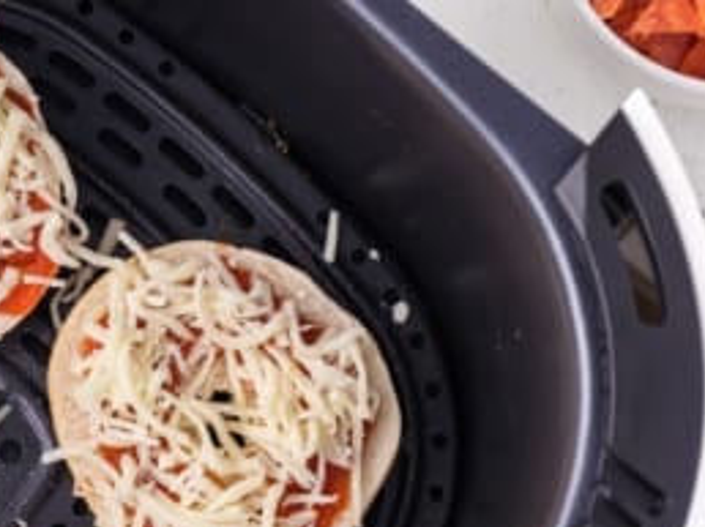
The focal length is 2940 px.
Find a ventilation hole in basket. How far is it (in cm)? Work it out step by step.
Location: (635, 252)
Edge pixels: (613, 184), (657, 323)
Size in the image = √((657 − 613)² + (323 − 184)²) = 146 px
True size ≈ 2.5 cm
Distance from the camera = focal length × true size / size in the image = 2940 × 2.5 / 146 = 50.3 cm
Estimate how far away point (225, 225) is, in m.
0.580
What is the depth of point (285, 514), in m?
0.564
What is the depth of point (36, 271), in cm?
57.2
